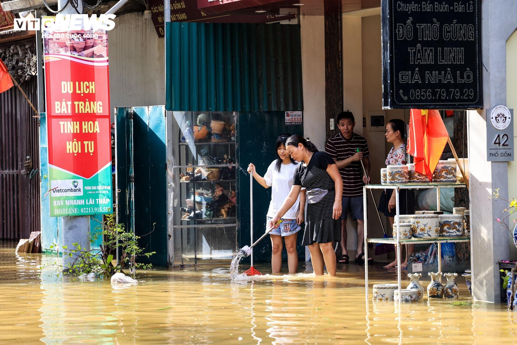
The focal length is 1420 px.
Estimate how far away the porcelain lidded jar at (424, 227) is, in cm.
1359.4
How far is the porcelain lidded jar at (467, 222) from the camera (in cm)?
1403.1
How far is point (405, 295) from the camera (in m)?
13.711
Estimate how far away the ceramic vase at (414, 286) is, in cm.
1404.7
